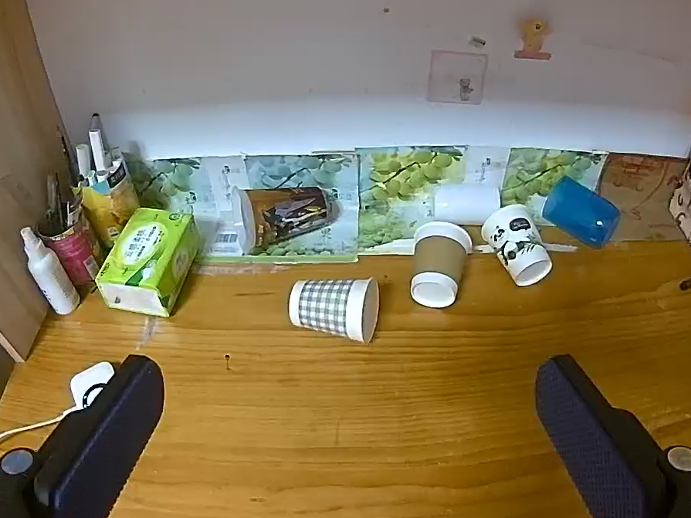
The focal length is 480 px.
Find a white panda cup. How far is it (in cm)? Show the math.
Position in the image: (512, 231)
Edge pixels: (498, 258), (538, 232)
Apparent span = sqrt((538 - 498)^2 + (258 - 232)^2) = 48 px
Actual span: about 5.9 cm
Distance = focal length * actual span / apparent span = 480 * 5.9 / 48 = 59.0 cm
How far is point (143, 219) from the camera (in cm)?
58.8
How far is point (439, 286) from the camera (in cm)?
52.2
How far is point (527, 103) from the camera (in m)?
0.574
